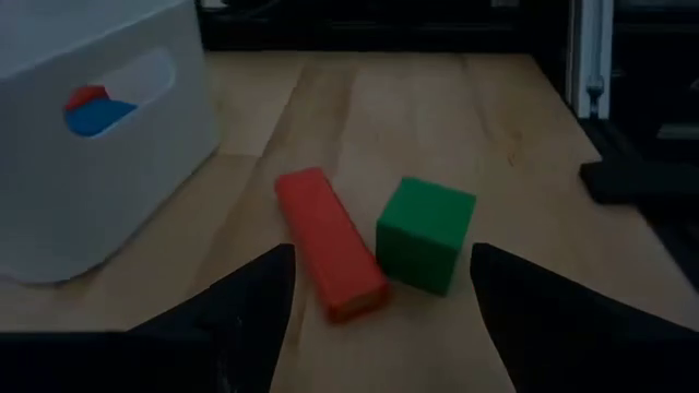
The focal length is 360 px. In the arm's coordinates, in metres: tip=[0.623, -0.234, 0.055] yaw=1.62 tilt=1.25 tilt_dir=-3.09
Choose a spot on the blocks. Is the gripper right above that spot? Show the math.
Blocks: pixel (426, 235)
Spot straight below the gripper: (380, 323)
Gap right in the picture ~ 0.017 m
Gap up in the picture ~ 0.016 m
Picture right, in the arm's axes = (cos(yaw), sin(yaw)) = (cos(1.62), sin(1.62)) = (-0.049, 0.999)
Picture up, in the arm's axes = (-sin(yaw), cos(yaw)) = (-0.999, -0.049)
Move = gap right * picture right + gap up * picture up = 0.017 * (-0.049, 0.999) + 0.016 * (-0.999, -0.049) = (-0.017, 0.016) m
Goal = tip + move = (0.623, -0.234) + (-0.017, 0.016) = (0.606, -0.218) m
Length of the move = sqrt((-0.017)**2 + 0.016**2) = 0.023 m
Lined up (within 0.02 m)? 0.023 >= 0.02, so no
